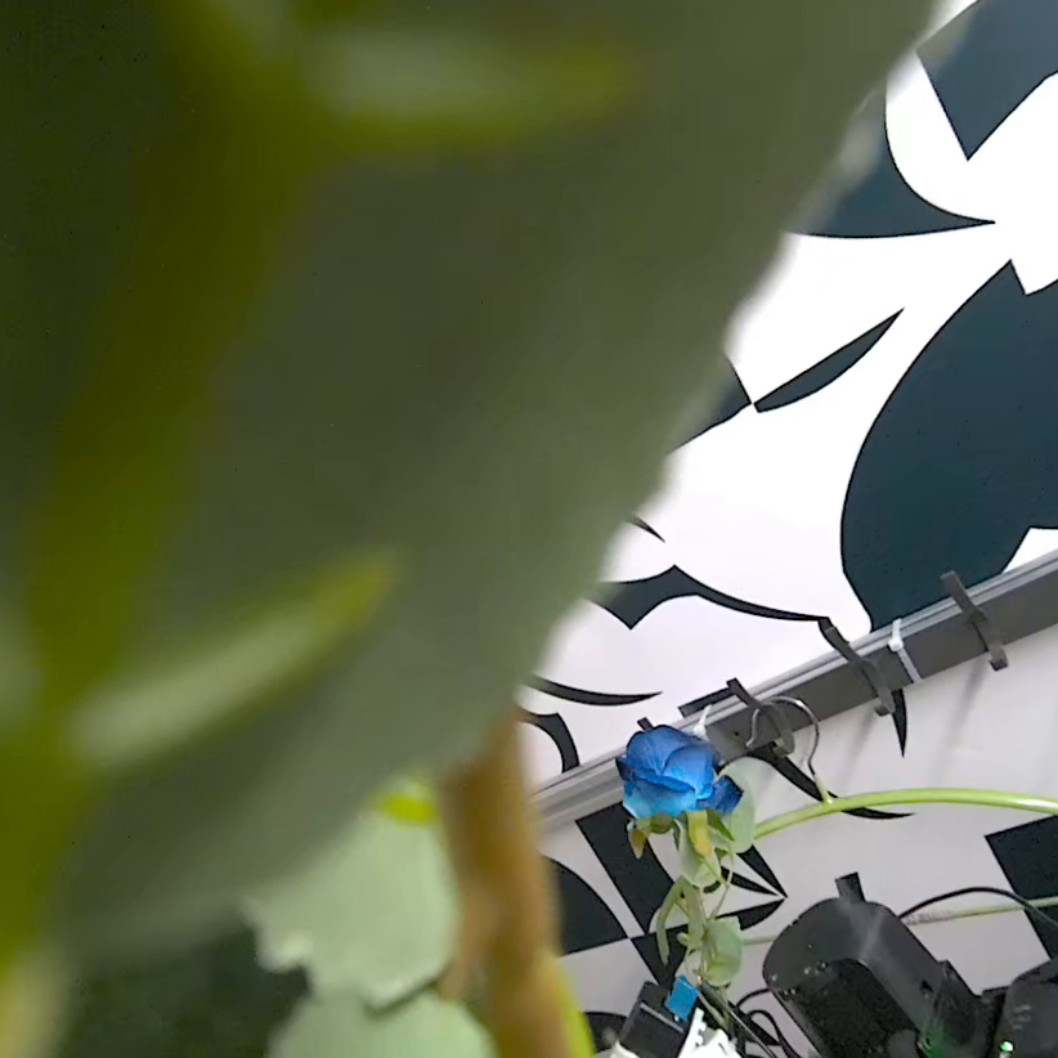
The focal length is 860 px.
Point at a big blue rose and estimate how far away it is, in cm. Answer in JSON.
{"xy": [668, 767], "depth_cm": 51.0}
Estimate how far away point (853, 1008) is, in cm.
39.7
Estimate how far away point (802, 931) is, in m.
0.432
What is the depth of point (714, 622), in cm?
63.3
